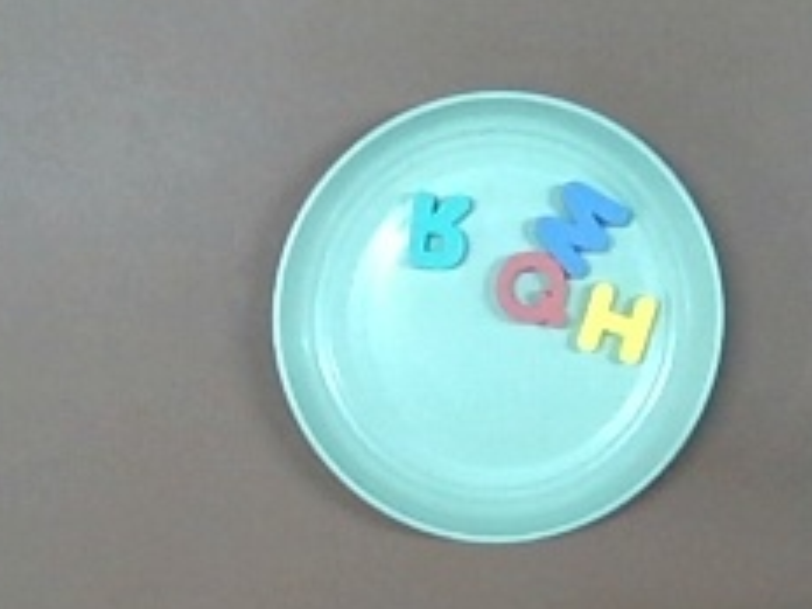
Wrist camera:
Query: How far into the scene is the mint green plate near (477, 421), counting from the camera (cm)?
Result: roughly 63 cm
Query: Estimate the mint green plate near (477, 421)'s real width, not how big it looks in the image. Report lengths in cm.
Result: roughly 20 cm
